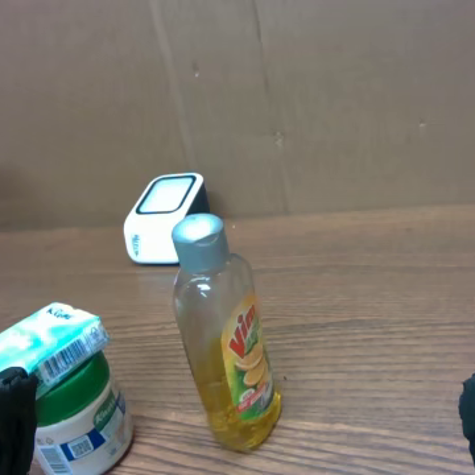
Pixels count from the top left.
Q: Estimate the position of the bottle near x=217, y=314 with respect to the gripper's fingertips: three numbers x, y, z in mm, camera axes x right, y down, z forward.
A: (-25, 12, 160)
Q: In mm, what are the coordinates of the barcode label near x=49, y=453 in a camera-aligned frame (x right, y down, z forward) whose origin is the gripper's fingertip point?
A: (-136, 107, 181)
